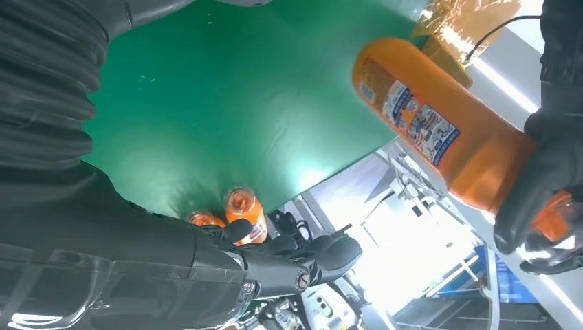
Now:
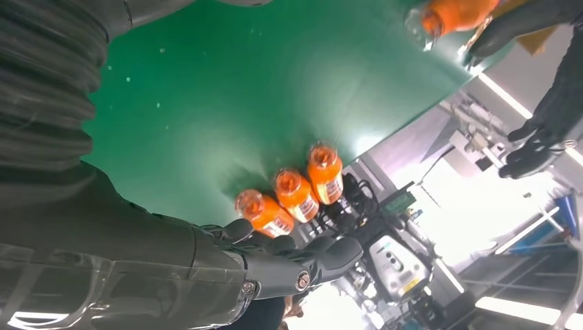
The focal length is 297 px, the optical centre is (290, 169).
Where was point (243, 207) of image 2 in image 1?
hidden
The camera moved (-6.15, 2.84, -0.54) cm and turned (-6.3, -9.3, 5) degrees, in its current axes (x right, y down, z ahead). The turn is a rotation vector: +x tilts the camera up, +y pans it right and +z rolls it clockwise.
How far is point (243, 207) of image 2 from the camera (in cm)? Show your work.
In image 1: hidden, so can't triangulate
Depth ≈ 55.8 cm
